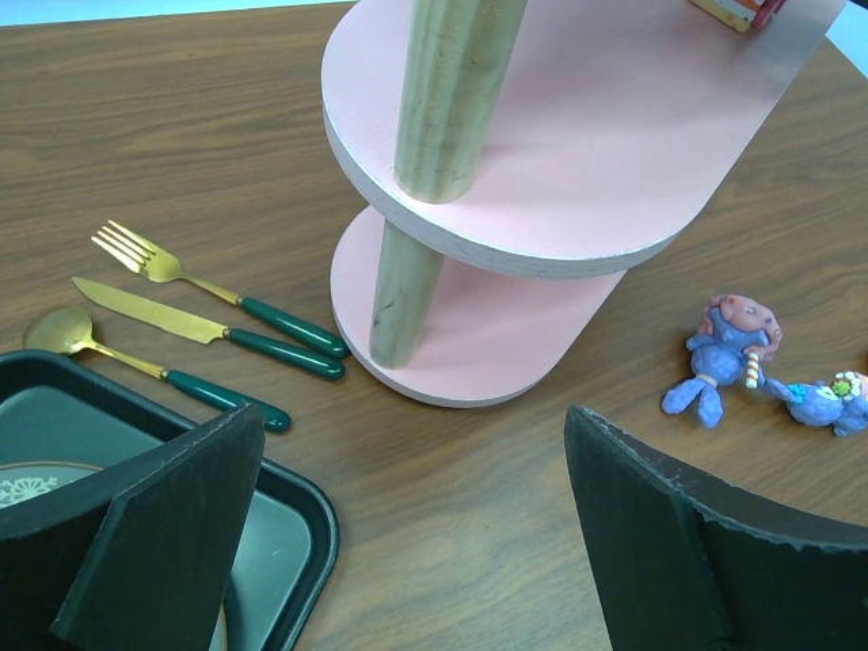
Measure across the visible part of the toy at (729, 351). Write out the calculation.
Real span ≈ 9.0 cm
Edge pixels: (700, 418), (752, 300)
Apparent span = sqrt((752 - 700)^2 + (418 - 300)^2) = 129 px
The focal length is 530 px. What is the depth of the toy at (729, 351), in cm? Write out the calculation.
Depth = focal length * real span / apparent span = 530 * 9.0 / 129 = 37.0 cm
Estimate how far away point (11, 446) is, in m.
0.306
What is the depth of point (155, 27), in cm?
48.2
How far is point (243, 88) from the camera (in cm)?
46.5
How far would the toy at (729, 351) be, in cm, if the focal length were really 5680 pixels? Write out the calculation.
Depth = focal length * real span / apparent span = 5680 * 9.0 / 129 = 396.3 cm
